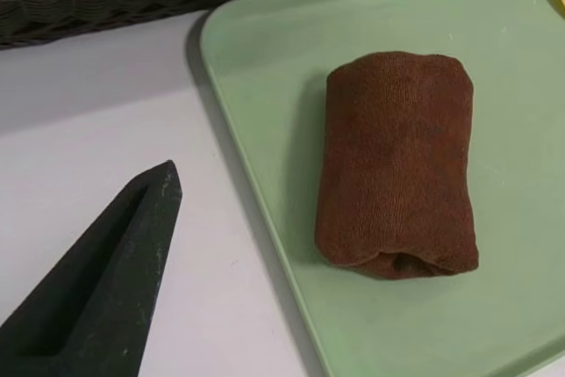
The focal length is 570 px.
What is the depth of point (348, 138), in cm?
29.4
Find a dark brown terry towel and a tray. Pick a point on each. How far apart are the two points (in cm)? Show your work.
Dark brown terry towel: at (393, 234), depth ≈ 27.5 cm
Tray: at (424, 342), depth ≈ 31.5 cm
Difference in the image plane ≈ 6.6 cm
Depth difference = 31.5 − 27.5 = 4.0 cm
Straight-line distance = √(difference in the image plane² + depth difference²) = √(6.6² + 4.0²) = 7.7 cm
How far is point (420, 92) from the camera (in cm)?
29.4
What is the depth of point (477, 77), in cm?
38.6
